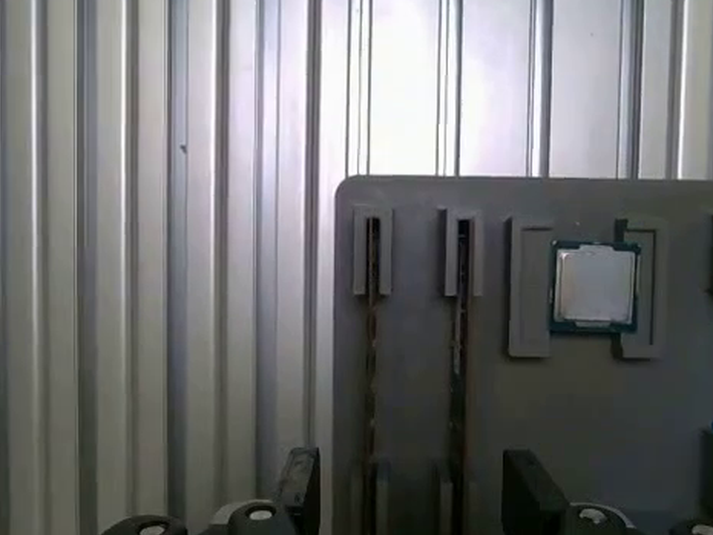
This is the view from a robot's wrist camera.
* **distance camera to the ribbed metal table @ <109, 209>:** 10.4 inches
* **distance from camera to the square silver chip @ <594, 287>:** 9.5 inches
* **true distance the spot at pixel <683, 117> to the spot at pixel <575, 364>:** 4.6 inches
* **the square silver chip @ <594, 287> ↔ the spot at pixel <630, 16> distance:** 4.7 inches
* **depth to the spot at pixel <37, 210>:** 10.5 inches
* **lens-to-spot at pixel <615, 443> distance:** 10.0 inches
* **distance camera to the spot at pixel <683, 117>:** 10.1 inches
